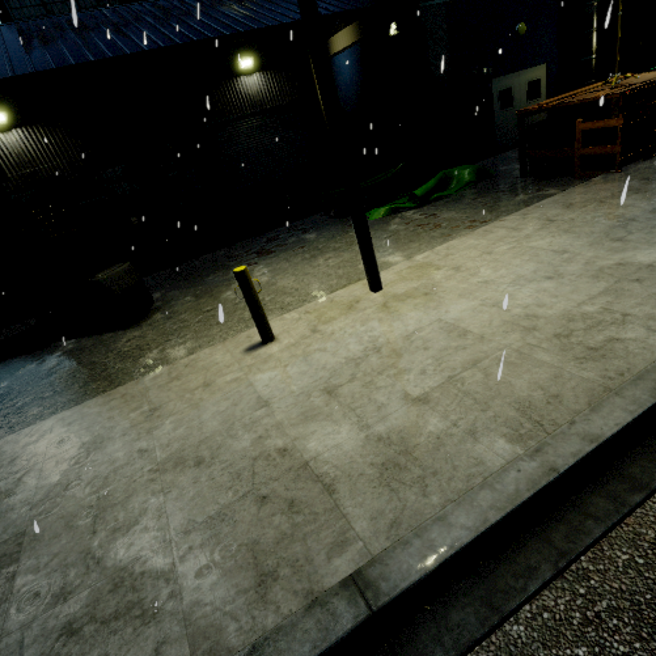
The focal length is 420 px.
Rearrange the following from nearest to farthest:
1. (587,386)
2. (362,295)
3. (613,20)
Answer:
1. (587,386)
2. (362,295)
3. (613,20)

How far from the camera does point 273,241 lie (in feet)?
45.3

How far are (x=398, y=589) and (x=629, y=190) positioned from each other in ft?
30.3

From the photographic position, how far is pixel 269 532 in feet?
10.8

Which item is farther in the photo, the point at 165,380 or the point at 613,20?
the point at 613,20

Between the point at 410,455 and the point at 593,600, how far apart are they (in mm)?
1642

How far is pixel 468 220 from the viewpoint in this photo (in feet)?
32.8

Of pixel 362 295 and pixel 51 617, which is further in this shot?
pixel 362 295

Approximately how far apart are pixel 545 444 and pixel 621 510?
2.21 ft

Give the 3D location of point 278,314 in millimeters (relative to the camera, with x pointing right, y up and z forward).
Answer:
(-897, 211, 7957)

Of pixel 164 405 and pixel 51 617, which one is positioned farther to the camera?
pixel 164 405

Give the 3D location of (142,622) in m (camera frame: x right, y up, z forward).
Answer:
(-1.31, -2.10, 2.92)

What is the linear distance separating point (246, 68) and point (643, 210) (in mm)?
17738

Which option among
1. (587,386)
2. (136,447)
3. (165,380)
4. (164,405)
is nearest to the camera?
(587,386)

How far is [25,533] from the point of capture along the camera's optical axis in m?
4.19

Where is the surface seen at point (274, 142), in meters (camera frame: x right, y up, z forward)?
(-2.44, 8.70, 21.02)

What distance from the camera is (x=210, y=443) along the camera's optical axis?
464 cm

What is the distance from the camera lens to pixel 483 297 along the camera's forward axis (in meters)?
5.89

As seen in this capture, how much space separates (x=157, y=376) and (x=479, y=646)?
18.6ft

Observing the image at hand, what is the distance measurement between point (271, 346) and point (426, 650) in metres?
4.64

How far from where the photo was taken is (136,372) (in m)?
7.39

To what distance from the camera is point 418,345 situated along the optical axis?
5237 mm

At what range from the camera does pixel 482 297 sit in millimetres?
5896
